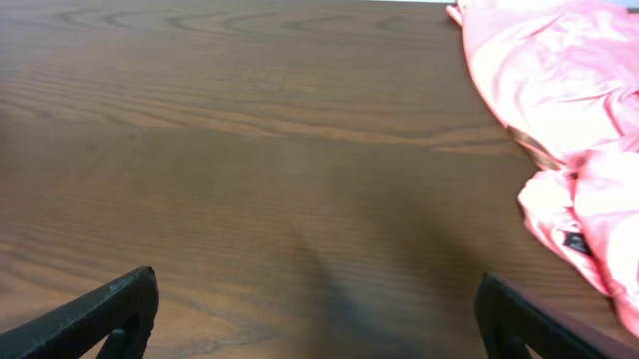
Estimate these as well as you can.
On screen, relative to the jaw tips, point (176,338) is lower.
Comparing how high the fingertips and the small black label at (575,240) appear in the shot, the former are lower.
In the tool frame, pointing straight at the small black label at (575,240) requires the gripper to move down.
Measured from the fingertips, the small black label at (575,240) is 22.1 cm away.
